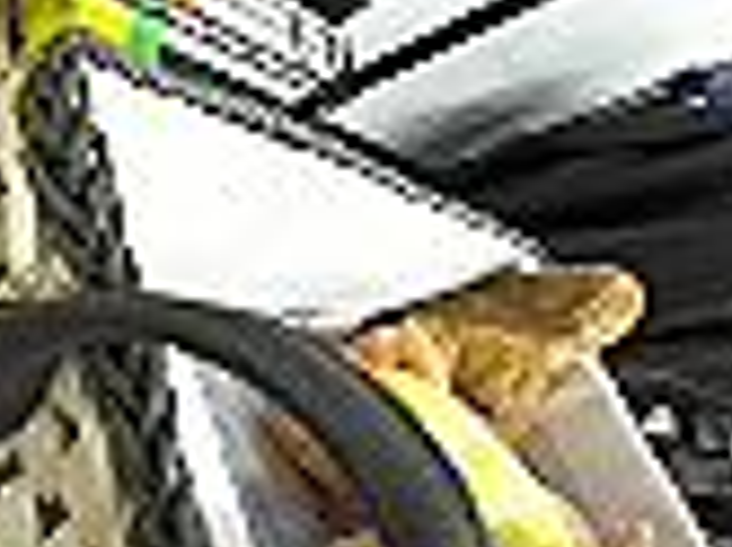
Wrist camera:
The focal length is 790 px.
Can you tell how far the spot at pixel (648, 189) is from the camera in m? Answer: Approx. 1.6 m
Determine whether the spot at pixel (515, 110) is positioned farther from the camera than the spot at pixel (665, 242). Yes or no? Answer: Yes
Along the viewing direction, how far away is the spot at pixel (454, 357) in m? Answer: Approx. 0.5 m
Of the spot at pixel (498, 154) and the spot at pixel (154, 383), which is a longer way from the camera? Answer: The spot at pixel (498, 154)
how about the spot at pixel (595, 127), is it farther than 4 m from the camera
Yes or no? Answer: No
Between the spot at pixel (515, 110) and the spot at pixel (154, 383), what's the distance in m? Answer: Approx. 1.9 m
